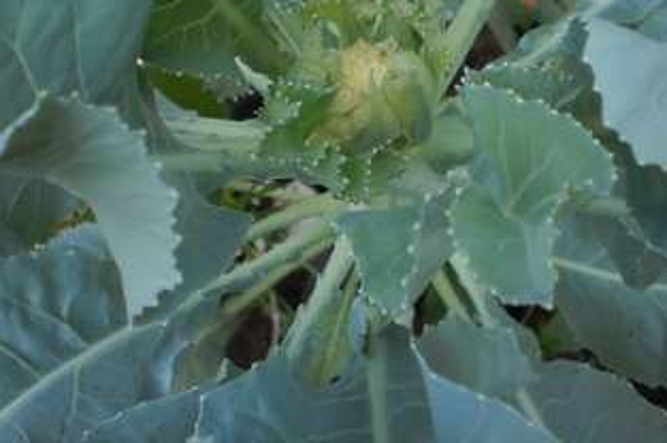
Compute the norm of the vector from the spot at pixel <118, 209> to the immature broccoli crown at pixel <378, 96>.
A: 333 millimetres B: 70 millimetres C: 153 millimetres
C
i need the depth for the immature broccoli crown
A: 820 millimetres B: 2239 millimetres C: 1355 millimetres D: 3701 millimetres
A
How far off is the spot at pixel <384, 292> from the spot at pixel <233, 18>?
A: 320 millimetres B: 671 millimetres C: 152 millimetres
C
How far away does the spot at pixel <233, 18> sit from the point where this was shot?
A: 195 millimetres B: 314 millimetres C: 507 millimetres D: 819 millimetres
D
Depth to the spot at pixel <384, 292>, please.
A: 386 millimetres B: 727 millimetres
B
